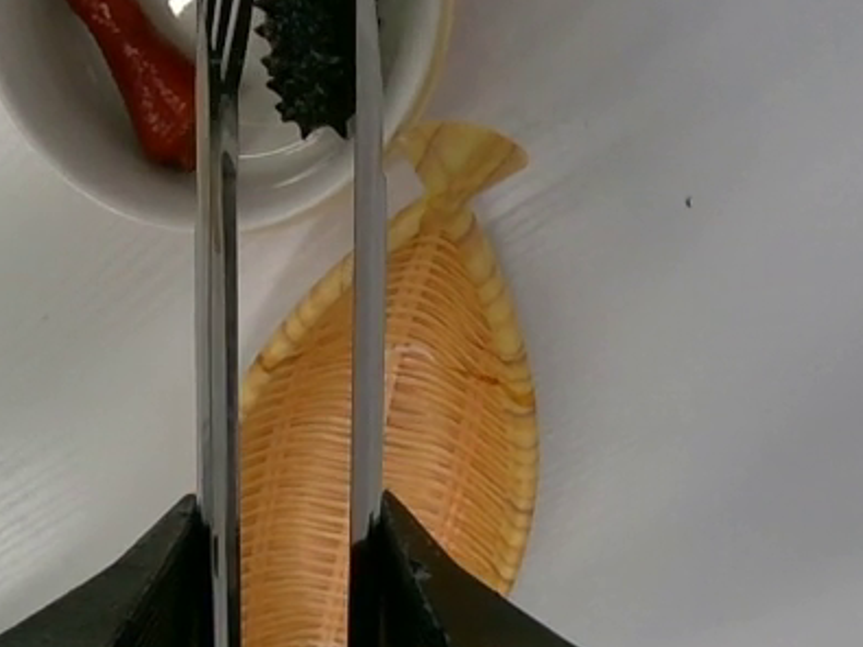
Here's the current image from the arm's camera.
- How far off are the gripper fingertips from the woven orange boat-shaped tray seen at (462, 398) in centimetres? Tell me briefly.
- roughly 13.4 centimeters
